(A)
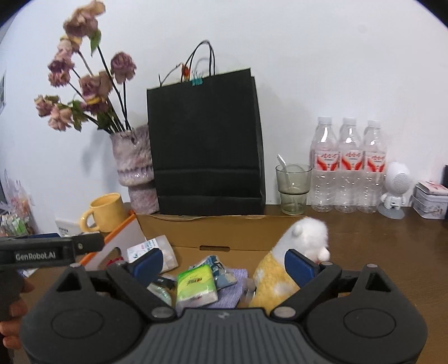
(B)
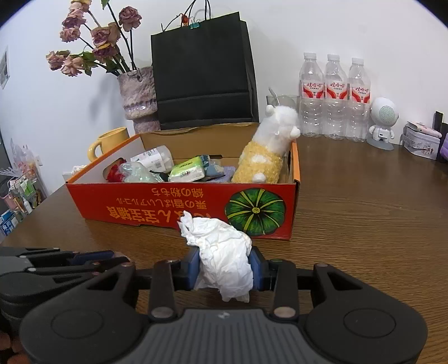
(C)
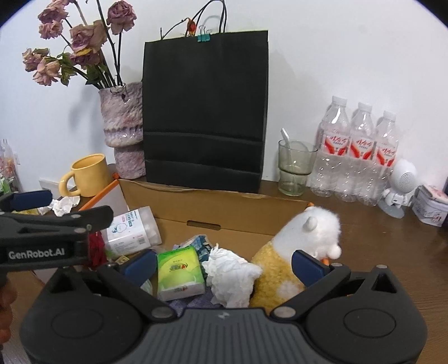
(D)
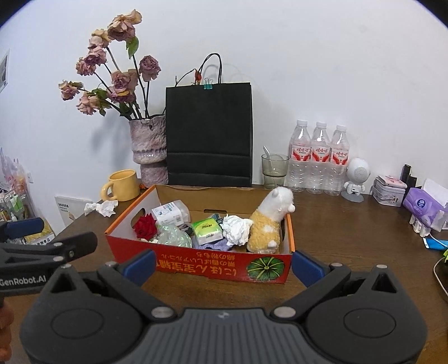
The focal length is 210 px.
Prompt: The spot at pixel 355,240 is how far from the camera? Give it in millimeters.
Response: 418 millimeters.

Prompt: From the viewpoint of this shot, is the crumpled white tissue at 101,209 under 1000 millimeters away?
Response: Yes.

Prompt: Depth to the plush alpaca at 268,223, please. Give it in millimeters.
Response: 383 millimeters.

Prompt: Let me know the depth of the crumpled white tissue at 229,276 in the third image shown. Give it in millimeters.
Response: 203 millimeters.

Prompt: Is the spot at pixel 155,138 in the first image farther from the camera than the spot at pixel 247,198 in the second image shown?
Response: Yes.

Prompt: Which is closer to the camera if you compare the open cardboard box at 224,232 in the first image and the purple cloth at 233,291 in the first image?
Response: The purple cloth.

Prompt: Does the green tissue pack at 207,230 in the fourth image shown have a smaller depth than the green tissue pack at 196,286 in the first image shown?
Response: No.

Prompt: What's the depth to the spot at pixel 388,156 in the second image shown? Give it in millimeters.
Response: 378 millimeters.

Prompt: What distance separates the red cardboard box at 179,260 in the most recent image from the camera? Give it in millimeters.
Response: 332 millimeters.

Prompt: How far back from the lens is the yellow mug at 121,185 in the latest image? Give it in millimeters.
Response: 592 millimeters.

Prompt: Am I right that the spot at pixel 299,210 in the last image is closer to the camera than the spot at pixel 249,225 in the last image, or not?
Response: No.

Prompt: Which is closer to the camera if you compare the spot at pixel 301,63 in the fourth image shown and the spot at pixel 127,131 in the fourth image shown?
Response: The spot at pixel 301,63 in the fourth image shown.

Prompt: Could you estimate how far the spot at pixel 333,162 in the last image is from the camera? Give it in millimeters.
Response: 575 millimeters.

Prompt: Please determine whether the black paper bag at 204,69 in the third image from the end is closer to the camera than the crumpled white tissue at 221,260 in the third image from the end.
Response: No.

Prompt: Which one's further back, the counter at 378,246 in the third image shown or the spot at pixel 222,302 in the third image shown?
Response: The counter at 378,246 in the third image shown.

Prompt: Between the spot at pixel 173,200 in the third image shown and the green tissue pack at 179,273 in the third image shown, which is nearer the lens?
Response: The green tissue pack at 179,273 in the third image shown.

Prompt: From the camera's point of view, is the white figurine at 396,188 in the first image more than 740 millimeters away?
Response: No.

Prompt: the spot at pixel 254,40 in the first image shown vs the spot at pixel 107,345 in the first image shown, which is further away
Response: The spot at pixel 254,40 in the first image shown.

